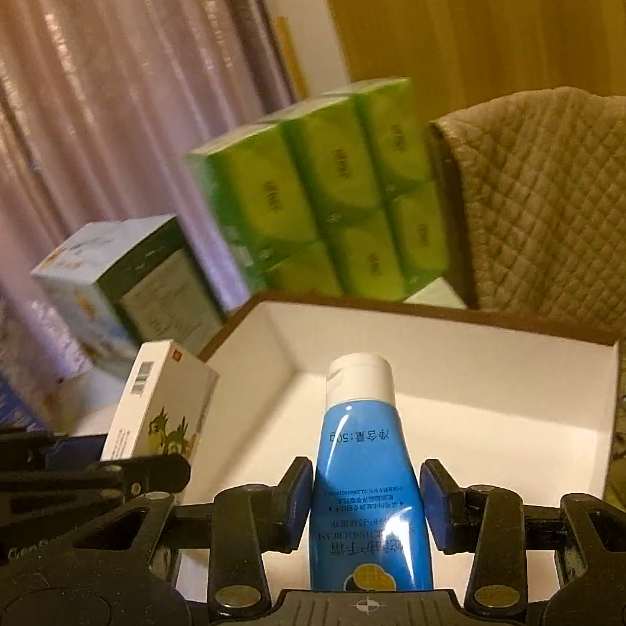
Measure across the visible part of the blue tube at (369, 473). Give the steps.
True span ≈ 3.1 cm
Edges: (315, 477), (413, 470)
Span in pixels = √((413 − 315)² + (477 − 470)²) = 98 px
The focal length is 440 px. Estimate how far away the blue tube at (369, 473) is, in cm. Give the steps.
Depth = focal length × true span ÷ span in pixels = 440 × 3.1 ÷ 98 = 13.9 cm
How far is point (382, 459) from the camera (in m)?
0.135
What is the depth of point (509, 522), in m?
0.078
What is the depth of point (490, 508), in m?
0.084
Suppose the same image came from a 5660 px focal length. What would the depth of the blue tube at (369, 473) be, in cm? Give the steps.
Depth = focal length × true span ÷ span in pixels = 5660 × 3.1 ÷ 98 = 179.0 cm
